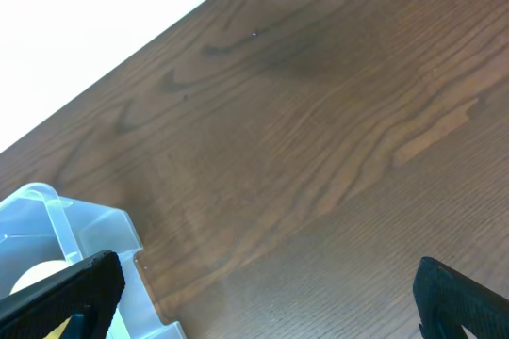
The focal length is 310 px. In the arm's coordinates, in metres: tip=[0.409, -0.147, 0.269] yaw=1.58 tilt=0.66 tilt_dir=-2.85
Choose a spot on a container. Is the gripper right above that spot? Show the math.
Container: at (41, 227)
Spot straight below the gripper: (315, 242)
Gap right in the picture ≈ -0.322 m
Gap up in the picture ≈ 0.015 m
Picture right, in the arm's axes = (cos(yaw), sin(yaw)) = (cos(1.58), sin(1.58)) = (-0.009, 1.000)
Picture up, in the arm's axes = (-sin(yaw), cos(yaw)) = (-1.000, -0.009)
Move = gap right × picture right + gap up × picture up = -0.322 × (-0.009, 1.000) + 0.015 × (-1.000, -0.009) = (-0.012, -0.322) m
Goal = tip + move = (0.409, -0.147) + (-0.012, -0.322) = (0.397, -0.469) m
Distance to move = √((-0.012)² + (-0.322)²) = 0.322 m
Lined up (within 0.02 m)? 0.322 ≥ 0.02, so no
